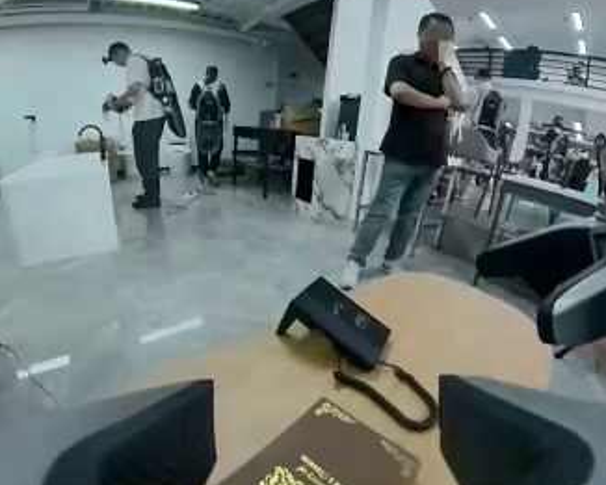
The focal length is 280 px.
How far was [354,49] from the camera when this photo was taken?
3024mm

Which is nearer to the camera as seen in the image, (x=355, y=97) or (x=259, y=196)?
(x=355, y=97)

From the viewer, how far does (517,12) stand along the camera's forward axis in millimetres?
4876

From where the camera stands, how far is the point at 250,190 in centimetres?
383.2

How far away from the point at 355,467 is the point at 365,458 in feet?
0.056

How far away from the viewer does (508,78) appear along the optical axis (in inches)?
220.03

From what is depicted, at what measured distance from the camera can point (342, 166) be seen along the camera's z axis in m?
2.631

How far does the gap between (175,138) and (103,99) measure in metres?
1.368

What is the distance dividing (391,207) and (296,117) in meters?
2.565

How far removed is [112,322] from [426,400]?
1.331m

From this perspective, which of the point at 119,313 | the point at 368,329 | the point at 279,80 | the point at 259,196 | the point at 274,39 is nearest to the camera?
the point at 368,329

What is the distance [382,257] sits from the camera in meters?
2.046

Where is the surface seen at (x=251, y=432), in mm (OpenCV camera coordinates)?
(-77, 269, 353)

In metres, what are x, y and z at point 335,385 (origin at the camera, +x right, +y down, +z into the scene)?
(0.052, 0.241, 0.436)

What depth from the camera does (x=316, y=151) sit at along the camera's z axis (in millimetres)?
2523

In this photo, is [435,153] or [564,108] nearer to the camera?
[435,153]

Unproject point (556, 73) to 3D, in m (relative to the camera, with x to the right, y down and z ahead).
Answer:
(6.287, -4.382, 4.788)

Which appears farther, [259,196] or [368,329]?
[259,196]

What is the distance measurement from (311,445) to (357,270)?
1.411 metres

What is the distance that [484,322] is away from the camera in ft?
1.985

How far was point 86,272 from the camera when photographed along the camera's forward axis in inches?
59.30

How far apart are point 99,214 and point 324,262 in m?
1.574

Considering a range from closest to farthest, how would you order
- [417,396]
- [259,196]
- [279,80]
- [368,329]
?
1. [417,396]
2. [368,329]
3. [259,196]
4. [279,80]
